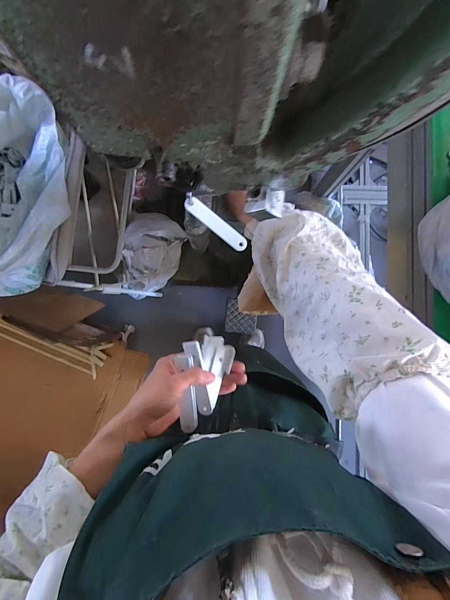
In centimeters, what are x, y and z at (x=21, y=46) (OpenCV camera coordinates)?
(-6.9, -8.6, 10.0)

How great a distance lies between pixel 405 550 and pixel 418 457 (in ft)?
0.203

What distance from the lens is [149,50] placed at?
0.320ft

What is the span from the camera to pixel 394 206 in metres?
0.738

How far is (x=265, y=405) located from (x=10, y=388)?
1366 mm

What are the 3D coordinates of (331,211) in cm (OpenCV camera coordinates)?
(44.8, -37.2, 123.2)

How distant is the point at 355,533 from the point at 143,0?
0.762 feet

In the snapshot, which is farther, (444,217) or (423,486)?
(444,217)

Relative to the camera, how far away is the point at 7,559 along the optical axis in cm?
27.1

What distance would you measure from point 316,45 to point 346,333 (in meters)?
0.247

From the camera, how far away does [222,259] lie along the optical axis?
4.046ft

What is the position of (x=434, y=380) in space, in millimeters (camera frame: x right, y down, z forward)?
(172, 66, 242)

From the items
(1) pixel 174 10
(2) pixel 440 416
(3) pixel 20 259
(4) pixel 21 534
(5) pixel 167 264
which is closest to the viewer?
(1) pixel 174 10

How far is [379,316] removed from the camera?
27.6 centimetres

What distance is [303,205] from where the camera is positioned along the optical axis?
1.271m

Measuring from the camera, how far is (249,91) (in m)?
0.111

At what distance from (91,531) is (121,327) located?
1194mm

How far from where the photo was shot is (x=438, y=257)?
1.714 feet

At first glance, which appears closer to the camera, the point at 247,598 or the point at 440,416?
the point at 247,598

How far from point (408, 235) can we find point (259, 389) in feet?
1.586

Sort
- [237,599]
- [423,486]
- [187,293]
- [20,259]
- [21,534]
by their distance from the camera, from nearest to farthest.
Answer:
[237,599] → [423,486] → [21,534] → [20,259] → [187,293]

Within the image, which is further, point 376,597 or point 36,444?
point 36,444

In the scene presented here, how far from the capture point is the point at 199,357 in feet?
1.188
